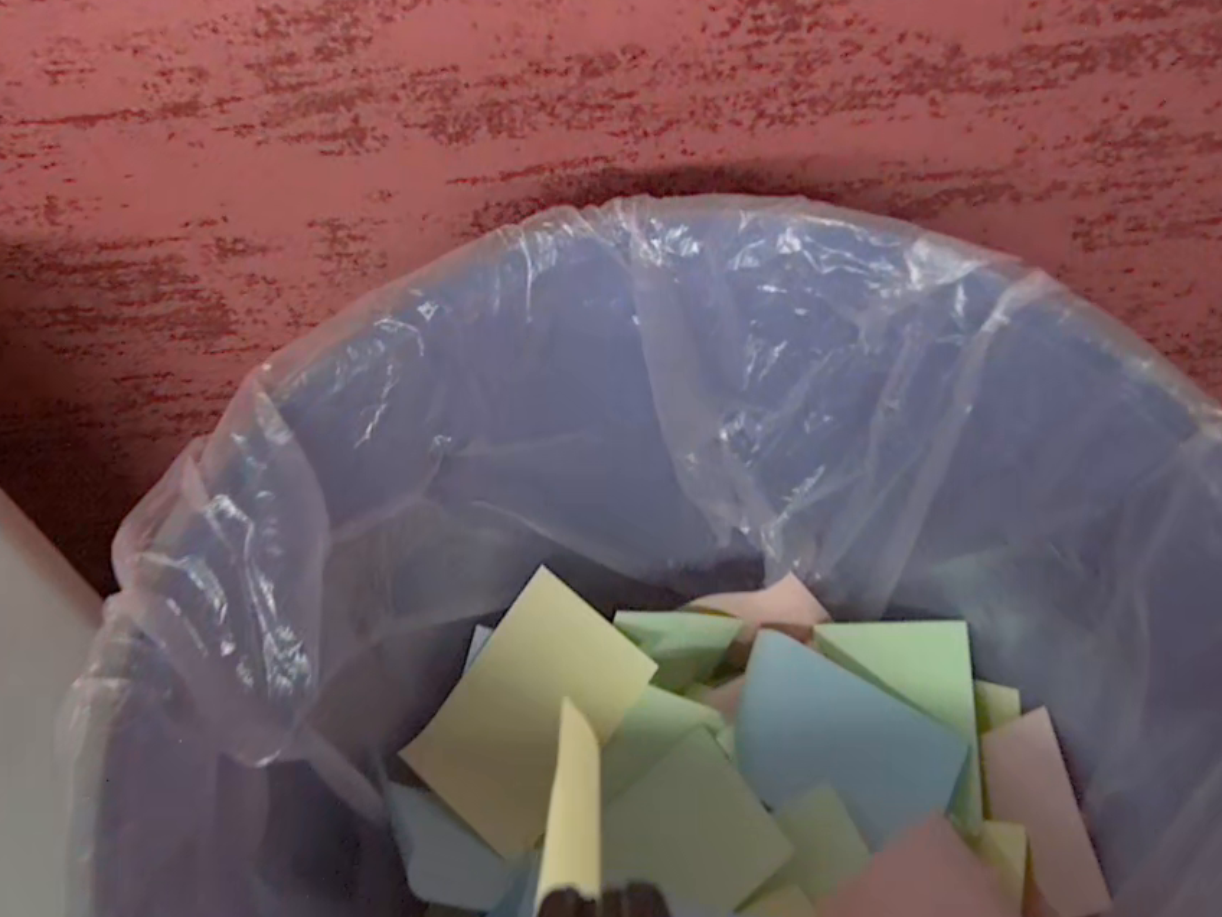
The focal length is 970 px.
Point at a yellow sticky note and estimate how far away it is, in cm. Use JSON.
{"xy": [554, 656], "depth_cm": 32.4}
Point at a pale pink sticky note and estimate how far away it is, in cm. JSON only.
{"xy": [1025, 772], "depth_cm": 29.2}
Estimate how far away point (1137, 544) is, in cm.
22.7
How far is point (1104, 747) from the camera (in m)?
0.26
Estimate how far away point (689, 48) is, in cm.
31.1
